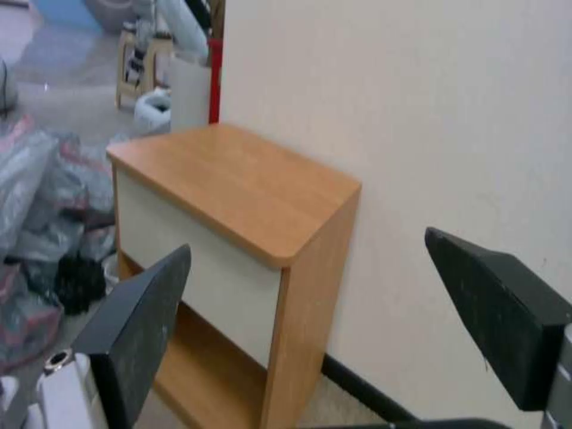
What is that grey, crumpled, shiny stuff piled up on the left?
Plastic bags
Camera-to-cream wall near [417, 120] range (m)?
Approximately 0.535 m.
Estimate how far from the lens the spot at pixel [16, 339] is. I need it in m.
0.641 m from the camera.
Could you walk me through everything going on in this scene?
A small wooden cabinet with a pale front panel and an open lower shelf stands against a plain, light wall. To its left are crumpled plastic bags, with a stool and other clutter blurred in the background. Two dark gripper fingers reach in from the edges of the view.
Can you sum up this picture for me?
A robot gripper's view of a small wood-toned cabinet by a pale wall, with bags and clutter off to the left.
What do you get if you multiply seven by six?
Forty-two
